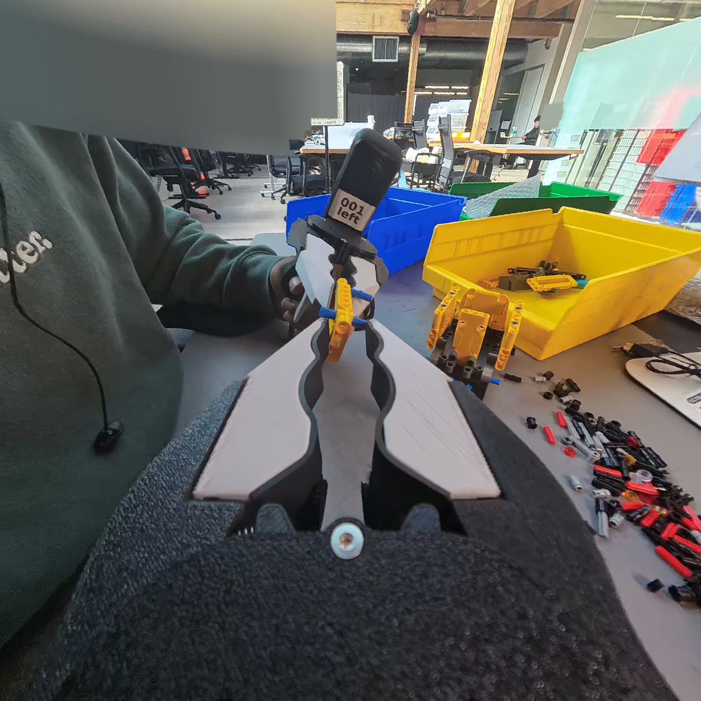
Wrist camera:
| depth of pixel <642, 592> (centimetres) | 16.4 |
| measured depth of pixel <309, 167> (centimetres) | 347.7 |
| pixel <413, 242> depth estimate (centimetres) | 52.5 |
| pixel <496, 410> depth (centimetres) | 27.2 |
| camera distance pixel <658, 107> minus pixel <203, 503> (centimetres) | 339.6 |
| range to pixel <71, 431> (centimetres) | 18.1 |
